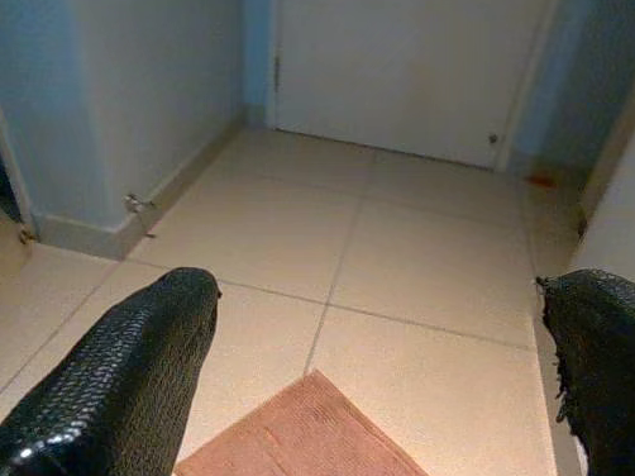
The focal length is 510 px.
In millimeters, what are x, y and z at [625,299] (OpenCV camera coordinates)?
(46, 9, 74)

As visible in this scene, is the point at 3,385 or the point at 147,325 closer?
the point at 147,325

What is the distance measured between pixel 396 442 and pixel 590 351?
36.78 inches

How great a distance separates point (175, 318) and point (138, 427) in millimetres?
18

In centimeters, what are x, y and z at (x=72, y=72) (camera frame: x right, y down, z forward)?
(-48.1, -32.6, 103.5)

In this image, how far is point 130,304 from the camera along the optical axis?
0.262 feet

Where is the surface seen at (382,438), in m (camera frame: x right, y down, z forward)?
(0.121, 0.372, 0.945)

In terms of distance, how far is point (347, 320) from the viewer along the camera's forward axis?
115.9 cm

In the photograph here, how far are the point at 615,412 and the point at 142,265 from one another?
4.198ft

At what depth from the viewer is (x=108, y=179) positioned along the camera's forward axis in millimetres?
1178

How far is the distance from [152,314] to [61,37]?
43.35 inches

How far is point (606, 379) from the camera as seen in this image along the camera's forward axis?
79mm

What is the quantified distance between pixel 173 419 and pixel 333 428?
94.2cm

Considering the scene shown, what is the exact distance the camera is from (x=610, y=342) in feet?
0.251

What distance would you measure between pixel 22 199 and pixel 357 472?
0.985 m

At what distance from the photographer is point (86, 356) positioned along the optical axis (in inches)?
2.62

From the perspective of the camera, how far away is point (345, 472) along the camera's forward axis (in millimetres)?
895

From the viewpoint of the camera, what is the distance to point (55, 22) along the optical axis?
982mm

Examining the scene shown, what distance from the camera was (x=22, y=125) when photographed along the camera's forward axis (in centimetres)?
114.1
